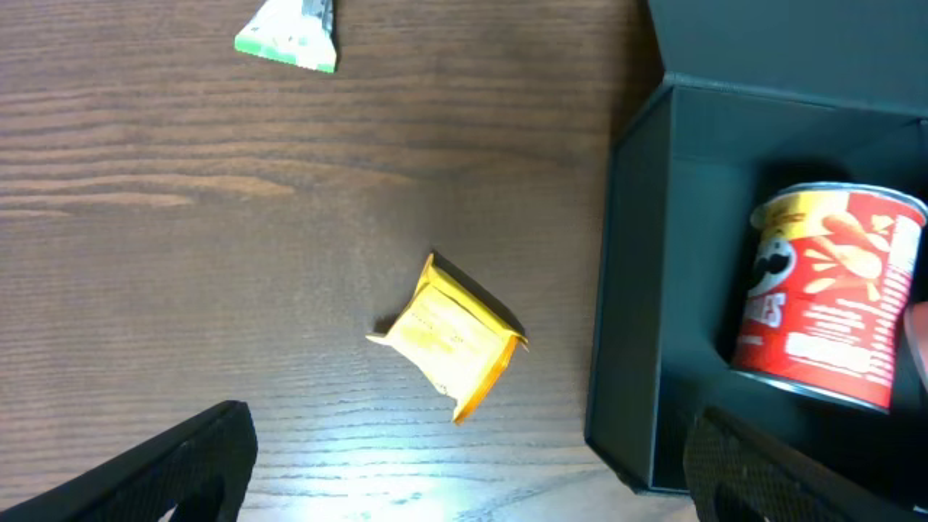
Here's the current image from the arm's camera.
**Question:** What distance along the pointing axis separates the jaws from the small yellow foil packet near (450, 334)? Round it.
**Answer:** It's 14 cm.

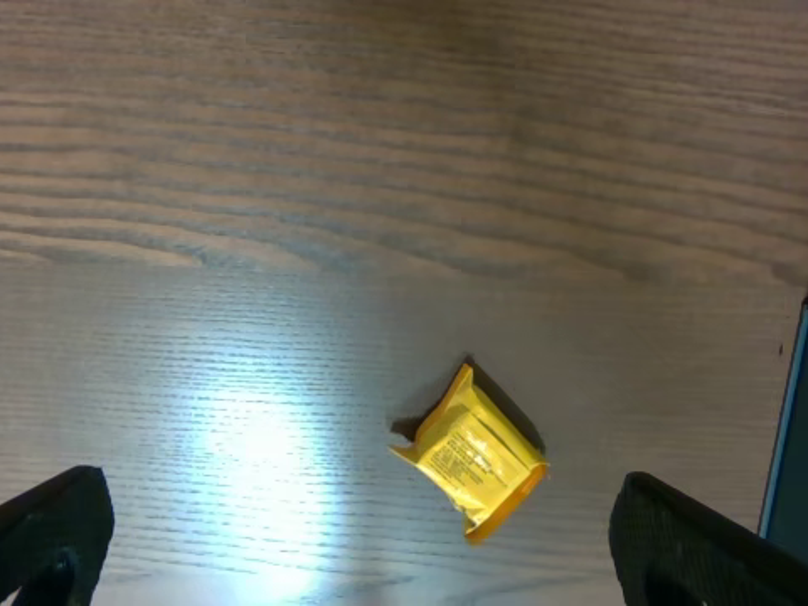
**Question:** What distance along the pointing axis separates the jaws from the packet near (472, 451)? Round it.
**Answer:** It's 14 cm.

